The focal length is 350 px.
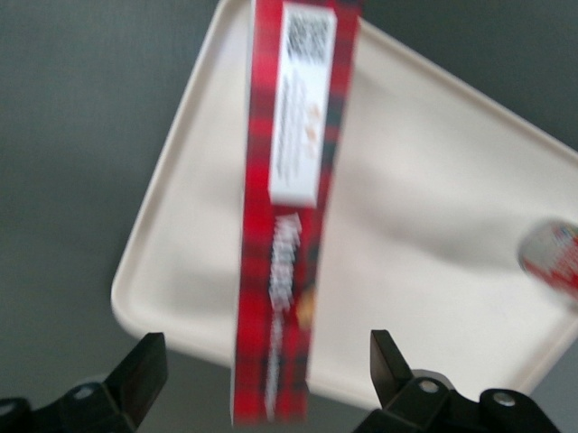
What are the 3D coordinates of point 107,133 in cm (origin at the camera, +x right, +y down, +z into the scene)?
(-12.1, -5.8, 22.8)

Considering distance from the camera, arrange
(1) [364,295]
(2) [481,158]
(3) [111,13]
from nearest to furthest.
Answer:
(3) [111,13]
(2) [481,158]
(1) [364,295]

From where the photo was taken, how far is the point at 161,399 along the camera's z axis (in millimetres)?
304

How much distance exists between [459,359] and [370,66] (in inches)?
10.52

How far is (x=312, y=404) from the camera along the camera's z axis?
1.057 ft

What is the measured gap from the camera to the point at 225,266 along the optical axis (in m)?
0.266

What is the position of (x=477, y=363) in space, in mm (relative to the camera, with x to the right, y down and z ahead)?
(173, 133, 324)

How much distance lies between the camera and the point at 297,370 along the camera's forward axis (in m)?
0.183

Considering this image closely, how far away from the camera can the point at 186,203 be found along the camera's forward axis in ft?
0.809

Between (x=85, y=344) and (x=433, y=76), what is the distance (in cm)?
32.8

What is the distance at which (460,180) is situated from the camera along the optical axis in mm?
261

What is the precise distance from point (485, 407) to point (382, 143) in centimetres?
18.5

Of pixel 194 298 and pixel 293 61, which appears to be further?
pixel 194 298

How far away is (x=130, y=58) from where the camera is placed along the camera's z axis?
0.215 meters

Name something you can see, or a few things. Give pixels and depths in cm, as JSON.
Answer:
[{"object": "white label", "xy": [302, 108], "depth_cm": 14.2}]

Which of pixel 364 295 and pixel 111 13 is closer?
pixel 111 13

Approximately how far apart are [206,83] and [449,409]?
21.2 centimetres

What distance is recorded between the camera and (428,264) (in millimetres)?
282
